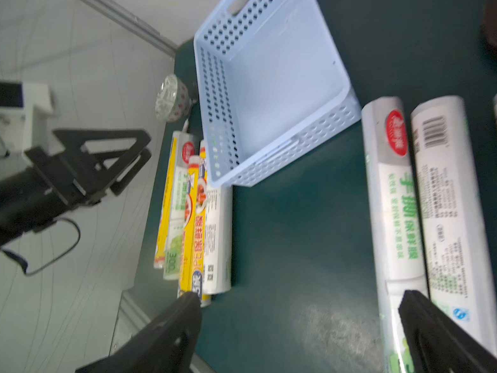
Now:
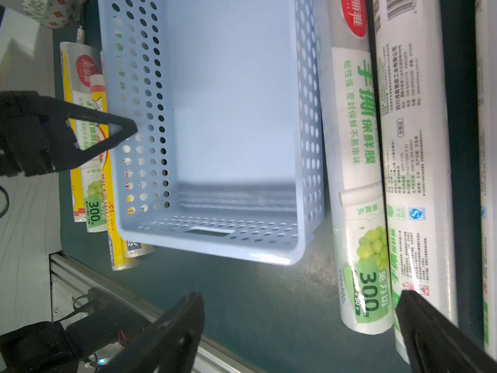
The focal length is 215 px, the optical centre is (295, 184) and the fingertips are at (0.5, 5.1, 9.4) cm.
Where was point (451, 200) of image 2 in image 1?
[495, 306]
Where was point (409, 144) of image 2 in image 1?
[449, 248]
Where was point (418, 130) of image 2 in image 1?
[456, 238]
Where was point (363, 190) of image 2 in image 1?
[408, 282]
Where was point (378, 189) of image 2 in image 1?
[422, 283]
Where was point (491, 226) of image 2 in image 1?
out of view
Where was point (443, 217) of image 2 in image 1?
[488, 322]
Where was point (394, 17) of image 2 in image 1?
[430, 147]
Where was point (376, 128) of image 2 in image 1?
[418, 227]
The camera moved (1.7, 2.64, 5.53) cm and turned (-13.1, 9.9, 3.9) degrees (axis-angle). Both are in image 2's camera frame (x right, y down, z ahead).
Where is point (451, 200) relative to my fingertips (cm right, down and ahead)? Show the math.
Match in image 1: (495, 306)
Lens distortion: small, but non-square pixels can throw off triangulation
Depth by eye ≈ 16.7 cm
Right of the camera = (x − centre x) × depth ÷ focal length = (451 − 295) × 16.7 ÷ 215 = 12.1 cm
Down from the camera = (y − centre y) × depth ÷ focal length = (200 − 184) × 16.7 ÷ 215 = 1.2 cm
Offset = (right, down, depth) − fingertips = (12.1, 1.2, 16.7) − (0.5, 5.1, 9.4) = (11.6, -3.9, 7.3) cm
If I closed now, would that point be between the fingertips? no
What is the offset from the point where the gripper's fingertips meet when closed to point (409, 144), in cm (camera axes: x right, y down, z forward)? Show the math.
Match in image 1: (449, 248)
Lens distortion: small, but non-square pixels can throw off triangulation
Depth by eye ≈ 16.2 cm
Right of the camera ≈ 8.6 cm
Down from the camera ≈ -2.8 cm
Offset = (right, down, depth) − fingertips = (8.6, -2.8, 16.2) − (0.5, 5.1, 9.4) = (8.1, -7.9, 6.8) cm
If I closed now, would that point be between the fingertips? no
